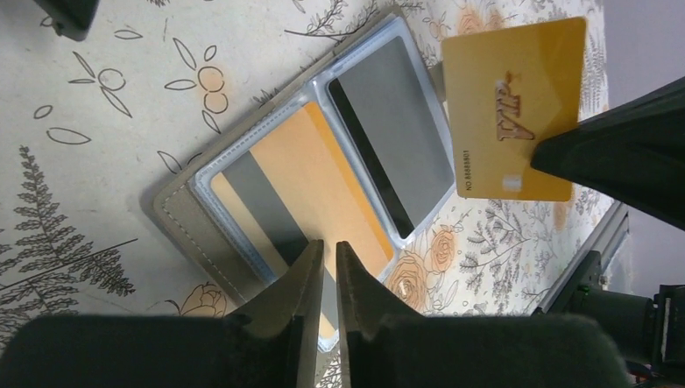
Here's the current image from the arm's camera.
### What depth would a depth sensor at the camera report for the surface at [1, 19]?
93 mm

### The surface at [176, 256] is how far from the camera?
123 mm

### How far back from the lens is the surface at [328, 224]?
156 mm

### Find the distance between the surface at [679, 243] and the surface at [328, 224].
668 mm

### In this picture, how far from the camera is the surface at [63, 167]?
102 mm

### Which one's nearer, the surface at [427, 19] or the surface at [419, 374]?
the surface at [419, 374]

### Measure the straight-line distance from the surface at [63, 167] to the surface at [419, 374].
111 mm

